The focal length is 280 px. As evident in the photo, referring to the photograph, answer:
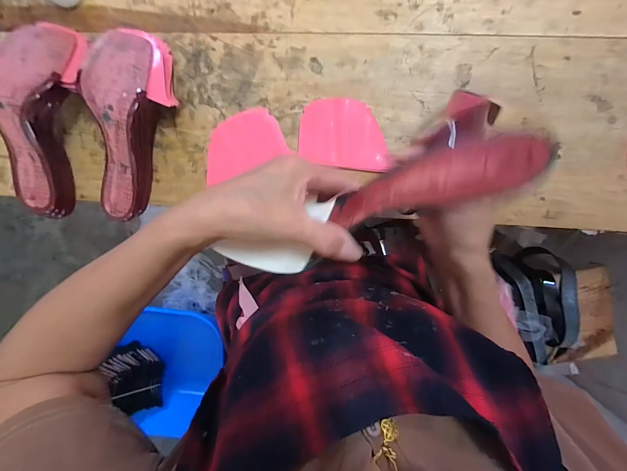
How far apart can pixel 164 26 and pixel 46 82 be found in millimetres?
166

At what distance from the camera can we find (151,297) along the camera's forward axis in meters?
0.239

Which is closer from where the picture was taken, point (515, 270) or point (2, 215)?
point (515, 270)

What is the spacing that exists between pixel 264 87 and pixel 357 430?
0.403 metres

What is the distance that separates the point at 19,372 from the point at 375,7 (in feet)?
1.703

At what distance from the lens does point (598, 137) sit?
0.367 meters

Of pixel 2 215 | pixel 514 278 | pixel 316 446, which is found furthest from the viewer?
pixel 2 215

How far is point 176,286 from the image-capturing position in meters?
1.109

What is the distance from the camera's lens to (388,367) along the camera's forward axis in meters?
0.205

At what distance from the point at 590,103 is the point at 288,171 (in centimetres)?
42.3

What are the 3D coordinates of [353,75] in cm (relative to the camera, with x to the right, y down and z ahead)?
(5.3, -21.4, 37.5)

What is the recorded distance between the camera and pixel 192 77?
1.289ft

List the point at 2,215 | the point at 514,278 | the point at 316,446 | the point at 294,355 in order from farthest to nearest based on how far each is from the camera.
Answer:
the point at 2,215 > the point at 514,278 > the point at 294,355 > the point at 316,446

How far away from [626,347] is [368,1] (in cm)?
105.9

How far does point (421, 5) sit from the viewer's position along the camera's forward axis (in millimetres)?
362

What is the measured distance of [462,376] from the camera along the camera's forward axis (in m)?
0.213

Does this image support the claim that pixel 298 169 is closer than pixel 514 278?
Yes

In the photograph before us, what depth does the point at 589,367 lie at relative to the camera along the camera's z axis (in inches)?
33.45

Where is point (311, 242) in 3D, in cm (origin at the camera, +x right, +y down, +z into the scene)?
(-0.2, 0.5, 20.3)

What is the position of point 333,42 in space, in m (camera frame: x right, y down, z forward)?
(0.026, -0.258, 0.374)

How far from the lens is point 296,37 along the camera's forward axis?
0.377 m

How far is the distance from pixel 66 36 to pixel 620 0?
708 mm

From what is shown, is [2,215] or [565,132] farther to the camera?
[2,215]
